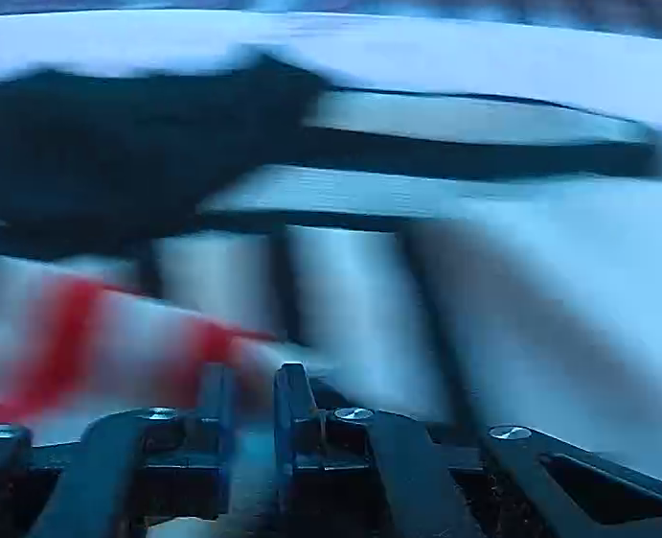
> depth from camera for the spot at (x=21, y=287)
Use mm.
186 mm
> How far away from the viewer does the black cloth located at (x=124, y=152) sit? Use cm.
23.5 cm
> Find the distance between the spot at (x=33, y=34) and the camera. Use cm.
31.4 cm
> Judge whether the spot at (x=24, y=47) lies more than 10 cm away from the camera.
Yep
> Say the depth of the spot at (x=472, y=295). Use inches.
7.2 in
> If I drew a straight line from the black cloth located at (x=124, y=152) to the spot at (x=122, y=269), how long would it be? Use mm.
57 mm
